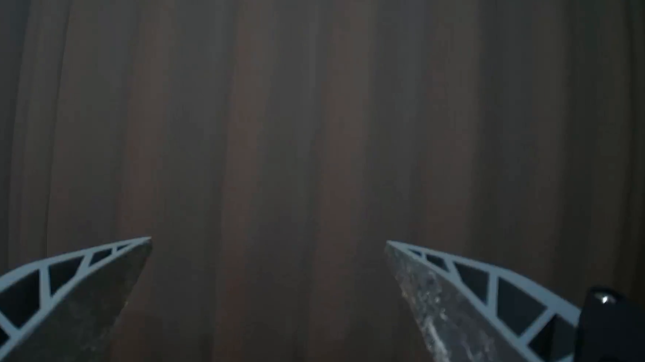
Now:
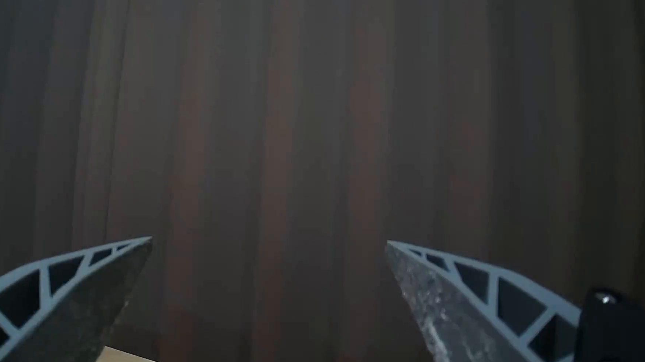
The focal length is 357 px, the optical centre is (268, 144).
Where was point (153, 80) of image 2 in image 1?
[102, 51]
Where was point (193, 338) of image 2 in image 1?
[147, 341]
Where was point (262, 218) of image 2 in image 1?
[226, 210]
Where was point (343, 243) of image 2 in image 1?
[315, 236]
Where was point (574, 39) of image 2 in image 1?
[561, 27]
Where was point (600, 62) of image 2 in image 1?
[586, 52]
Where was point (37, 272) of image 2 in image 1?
on the gripper
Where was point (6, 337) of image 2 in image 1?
on the gripper
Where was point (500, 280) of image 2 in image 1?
on the gripper
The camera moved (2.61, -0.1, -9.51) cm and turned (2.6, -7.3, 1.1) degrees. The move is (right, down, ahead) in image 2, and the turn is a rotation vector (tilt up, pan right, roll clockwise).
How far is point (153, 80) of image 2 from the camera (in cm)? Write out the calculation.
Same point in image 1: (102, 51)
Lens distortion: small
Without the rotation = (102, 51) rotated by (-2.6, 7.3, -1.1) degrees = (154, 75)
Parallax in y = 75 - 80 = -5 px, too small to triangulate
Depth by eye ~ 105.5 cm
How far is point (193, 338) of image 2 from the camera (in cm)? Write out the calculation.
Same point in image 1: (147, 341)
Lens distortion: too large to triangulate
Depth by eye ~ 95.8 cm
